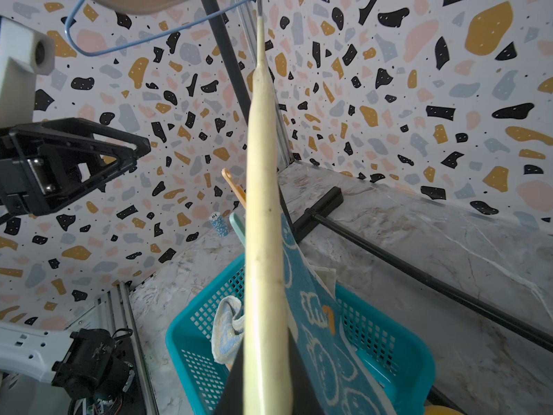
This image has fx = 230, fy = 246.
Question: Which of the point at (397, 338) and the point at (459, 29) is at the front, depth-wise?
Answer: the point at (397, 338)

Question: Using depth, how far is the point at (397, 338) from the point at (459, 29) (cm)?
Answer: 47.2cm

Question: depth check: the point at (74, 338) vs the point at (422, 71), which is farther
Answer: the point at (422, 71)

